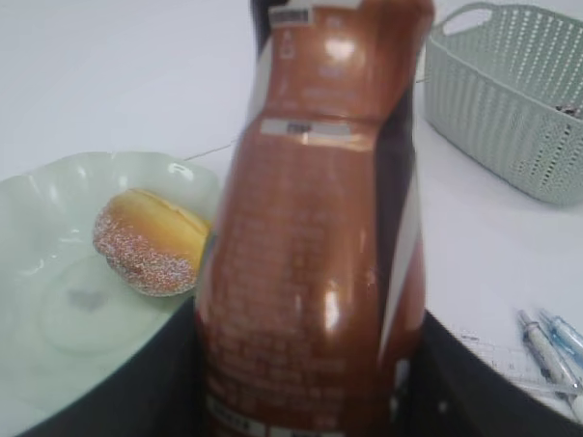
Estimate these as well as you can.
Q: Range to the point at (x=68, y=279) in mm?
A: The depth of the point at (x=68, y=279) is 365 mm.
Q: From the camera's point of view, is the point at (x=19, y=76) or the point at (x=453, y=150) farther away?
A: Of the point at (x=453, y=150) and the point at (x=19, y=76), the one farther from the camera is the point at (x=19, y=76).
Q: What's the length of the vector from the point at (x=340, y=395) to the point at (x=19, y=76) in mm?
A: distance from the point at (x=340, y=395) to the point at (x=19, y=76) is roughly 644 mm
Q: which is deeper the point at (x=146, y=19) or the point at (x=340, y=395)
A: As for the point at (x=146, y=19) and the point at (x=340, y=395), the farther away is the point at (x=146, y=19).
